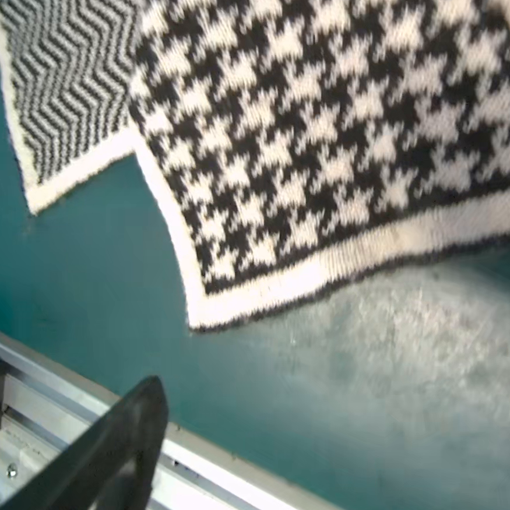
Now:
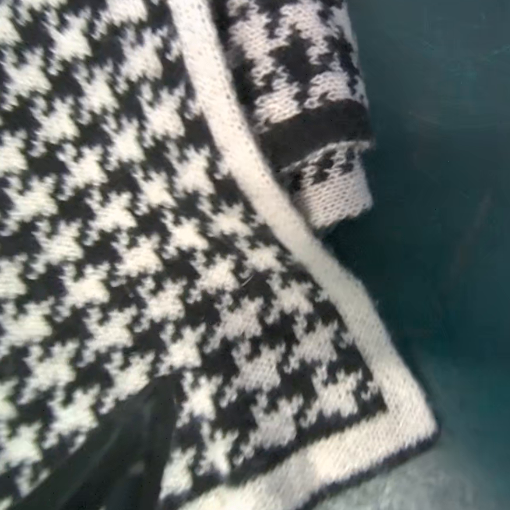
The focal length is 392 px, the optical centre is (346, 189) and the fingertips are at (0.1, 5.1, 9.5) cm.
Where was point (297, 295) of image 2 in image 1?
[485, 52]
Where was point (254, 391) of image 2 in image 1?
[433, 141]
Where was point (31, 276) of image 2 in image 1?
[241, 29]
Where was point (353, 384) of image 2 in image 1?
out of view
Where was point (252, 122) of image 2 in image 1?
out of view
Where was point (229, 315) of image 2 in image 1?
[412, 73]
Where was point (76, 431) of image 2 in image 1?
[276, 165]
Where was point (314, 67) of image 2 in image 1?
out of view
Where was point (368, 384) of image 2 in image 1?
out of view
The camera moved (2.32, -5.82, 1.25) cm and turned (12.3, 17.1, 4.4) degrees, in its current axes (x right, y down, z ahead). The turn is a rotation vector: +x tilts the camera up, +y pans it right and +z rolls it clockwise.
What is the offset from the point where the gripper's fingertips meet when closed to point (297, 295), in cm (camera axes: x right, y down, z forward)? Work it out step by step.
In image 1: (485, 52)
Lens distortion: small, but non-square pixels can throw off triangulation
Depth by eye: about 16.0 cm
Right of the camera: about -2.0 cm
Down from the camera: about 4.0 cm
From the fingertips = (right, down, depth) - fingertips = (-2.0, 4.0, 16.0) - (0.1, 5.1, 9.5) = (-2.1, -1.1, 6.5) cm
If I closed now, would that point be between the fingertips? no
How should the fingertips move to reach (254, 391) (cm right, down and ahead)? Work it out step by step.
In image 1: (433, 141)
Lens distortion: small, but non-square pixels can throw off triangulation
Depth by eye: about 15.6 cm
Right of the camera: about -3.7 cm
Down from the camera: about 7.5 cm
From the fingertips = (right, down, depth) - fingertips = (-3.7, 7.5, 15.6) - (0.1, 5.1, 9.5) = (-3.8, 2.4, 6.1) cm
If I closed now, would that point be between the fingertips? no
